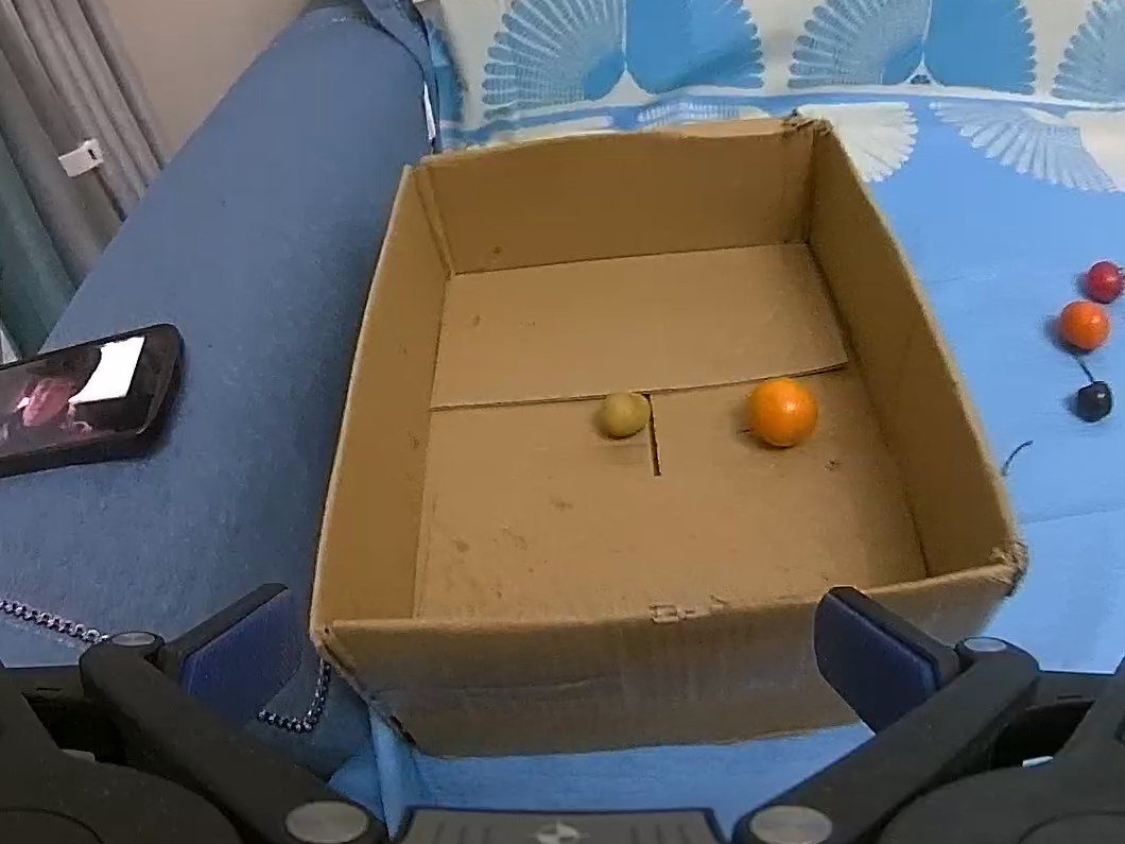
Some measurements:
Prompt: The small orange fruit at (783, 409) doesn't move. Which way, right or left, does the small red tomato at (1107, 279) need to travel in the image to reach it? Return JSON.
Response: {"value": "left"}

Prompt: So if the small orange fruit at (783, 409) were to go to where the cardboard box at (523, 582) is, what's that move in the camera's left/right, up/down and forward/back? (Unit: centimetres) Use signs: + is right and up and forward. Return JSON.
Response: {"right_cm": -14.3, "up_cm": -9.1, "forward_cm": -1.9}

Prompt: For the small red tomato at (1107, 279) to reach the small orange fruit at (783, 409), which vertical direction in the image does it need to move? Return JSON.
Response: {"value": "down"}

Prompt: Is the small orange fruit at (783, 409) under 9cm wide? Return JSON.
Response: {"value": true}

